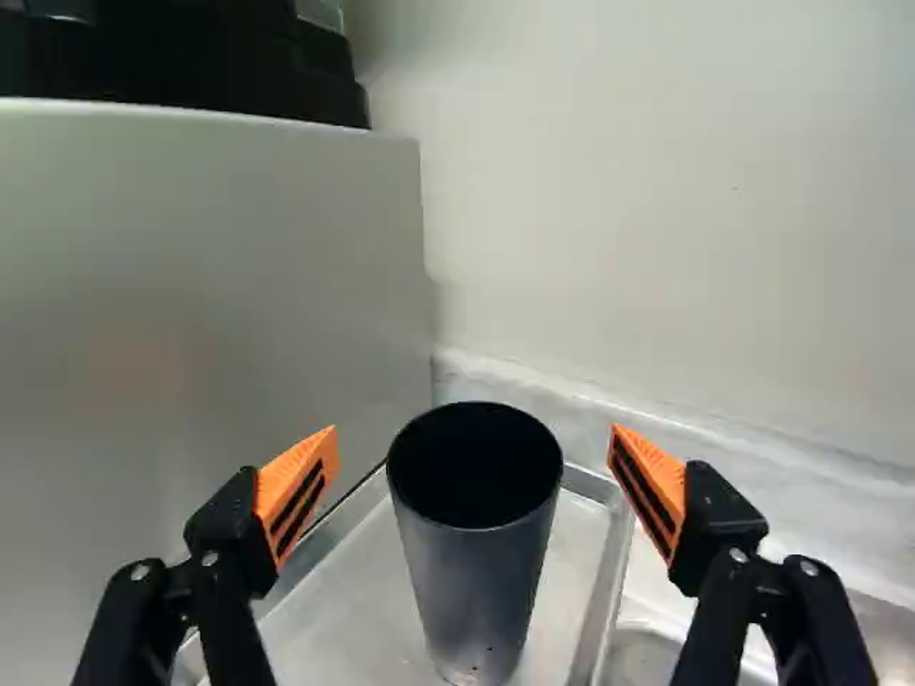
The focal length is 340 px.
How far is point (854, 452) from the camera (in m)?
0.277
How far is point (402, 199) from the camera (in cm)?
28.8
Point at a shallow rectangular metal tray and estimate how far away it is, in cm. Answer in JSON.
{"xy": [340, 625], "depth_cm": 25.4}
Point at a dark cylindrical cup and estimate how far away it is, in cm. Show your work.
Location: (475, 468)
Endpoints: (433, 660), (488, 403)
Span in pixels = √((488 - 433)² + (660 - 403)²) = 263 px
Real span ≈ 16.4 cm
Distance from the camera = focal length · real span / span in pixels = 340 · 16.4 / 263 = 21.2 cm
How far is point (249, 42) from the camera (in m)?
0.193
